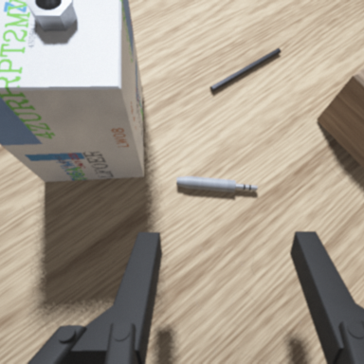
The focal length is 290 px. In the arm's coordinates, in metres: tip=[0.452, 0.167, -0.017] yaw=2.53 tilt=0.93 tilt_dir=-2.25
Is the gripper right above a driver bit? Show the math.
Driver bit: pixel (245, 70)
Where the gripper would land if lowered straight down: (213, 255)
Error right in the image ≈ 0.024 m
Error up in the image ≈ 0.127 m
Image right, in the arm's axes = (cos(yaw), sin(yaw)) = (cos(2.53), sin(2.53)) = (-0.819, 0.574)
Image up, in the arm's axes = (-sin(yaw), cos(yaw)) = (-0.574, -0.819)
Move = error right × image right + error up × image up = 0.024 × (-0.819, 0.574) + 0.127 × (-0.574, -0.819) = (-0.093, -0.090) m
New position = tip + move = (0.452, 0.167) + (-0.093, -0.090) = (0.359, 0.077) m
Length of the move = √((-0.093)² + (-0.090)²) = 0.129 m
Lined up (within 0.02 m)? 0.129 ≥ 0.02, so no
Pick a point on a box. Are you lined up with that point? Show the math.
Box: pixel (57, 88)
Where the gripper would land if lowered straight down: (213, 255)
Error right in the image ≈ -0.061 m
Error up in the image ≈ 0.044 m
Image right, in the arm's axes = (cos(yaw), sin(yaw)) = (cos(2.53), sin(2.53)) = (-0.819, 0.574)
Image up, in the arm's axes = (-sin(yaw), cos(yaw)) = (-0.574, -0.819)
Move = error right × image right + error up × image up = -0.061 × (-0.819, 0.574) + 0.044 × (-0.574, -0.819) = (0.025, -0.071) m
New position = tip + move = (0.452, 0.167) + (0.025, -0.071) = (0.477, 0.096) m
Length of the move = √(0.025² + (-0.071)²) = 0.075 m
Lined up (within 0.02 m)? 0.075 ≥ 0.02, so no
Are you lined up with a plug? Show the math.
Plug: pixel (212, 184)
Where the gripper would land if lowered straight down: (213, 255)
Error right in the image ≈ -0.001 m
Error up in the image ≈ 0.040 m
Image right, in the arm's axes = (cos(yaw), sin(yaw)) = (cos(2.53), sin(2.53)) = (-0.819, 0.574)
Image up, in the arm's axes = (-sin(yaw), cos(yaw)) = (-0.574, -0.819)
Move = error right × image right + error up × image up = -0.001 × (-0.819, 0.574) + 0.040 × (-0.574, -0.819) = (-0.022, -0.033) m
New position = tip + move = (0.452, 0.167) + (-0.022, -0.033) = (0.430, 0.134) m
Length of the move = √((-0.022)² + (-0.033)²) = 0.040 m
Lined up (within 0.02 m)? 0.040 ≥ 0.02, so no
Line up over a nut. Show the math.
Nut: pixel (54, 17)
Where the gripper would land if lowered straight down: (213, 255)
Error right in the image ≈ -0.063 m
Error up in the image ≈ 0.068 m
Image right, in the arm's axes = (cos(yaw), sin(yaw)) = (cos(2.53), sin(2.53)) = (-0.819, 0.574)
Image up, in the arm's axes = (-sin(yaw), cos(yaw)) = (-0.574, -0.819)
Move = error right × image right + error up × image up = -0.063 × (-0.819, 0.574) + 0.068 × (-0.574, -0.819) = (0.013, -0.092) m
New position = tip + move = (0.452, 0.167) + (0.013, -0.092) = (0.465, 0.075) m
Length of the move = √(0.013² + (-0.092)²) = 0.093 m
Already lined up (within 0.02 m)? 0.093 ≥ 0.02, so no
